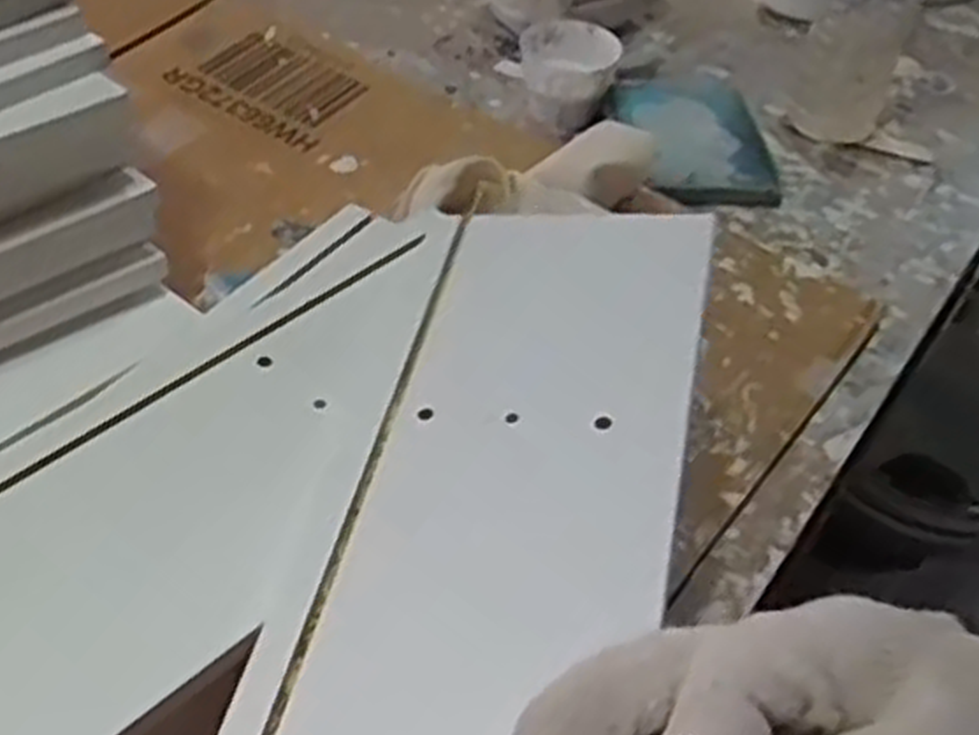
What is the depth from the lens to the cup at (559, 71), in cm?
75.2
